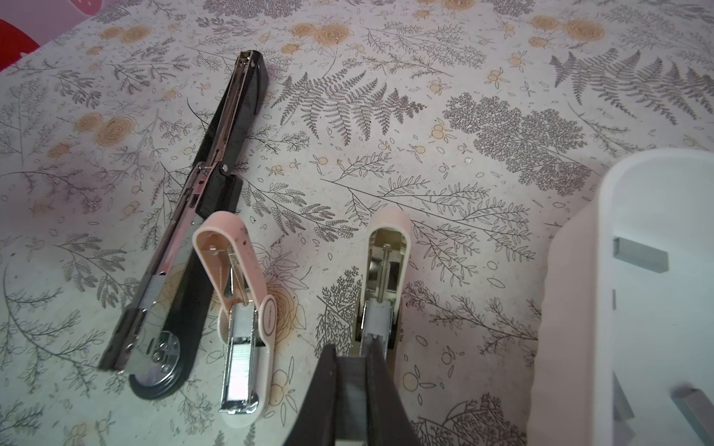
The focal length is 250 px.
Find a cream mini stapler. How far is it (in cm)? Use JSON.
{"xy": [221, 240], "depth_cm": 13.6}
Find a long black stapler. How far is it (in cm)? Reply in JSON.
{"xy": [152, 347], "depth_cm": 14.2}
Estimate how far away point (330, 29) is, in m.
0.320
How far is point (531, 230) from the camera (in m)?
0.184
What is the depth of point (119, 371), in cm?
12.6
